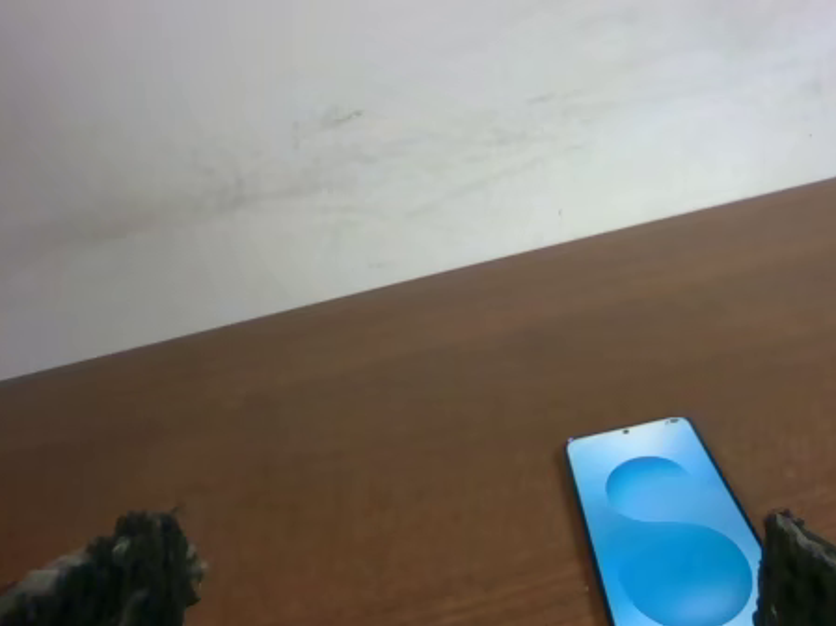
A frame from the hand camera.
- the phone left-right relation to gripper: right
